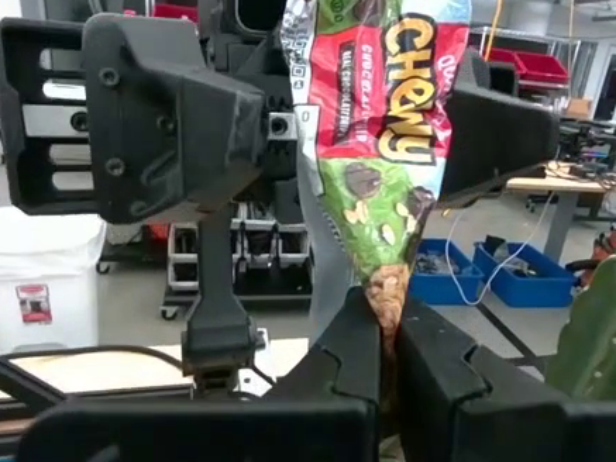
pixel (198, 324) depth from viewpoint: 54.6cm
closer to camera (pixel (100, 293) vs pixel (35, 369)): pixel (35, 369)
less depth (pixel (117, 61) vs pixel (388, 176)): pixel (388, 176)
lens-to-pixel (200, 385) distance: 57.2cm
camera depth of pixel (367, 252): 9.1cm
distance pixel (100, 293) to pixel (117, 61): 253.4cm
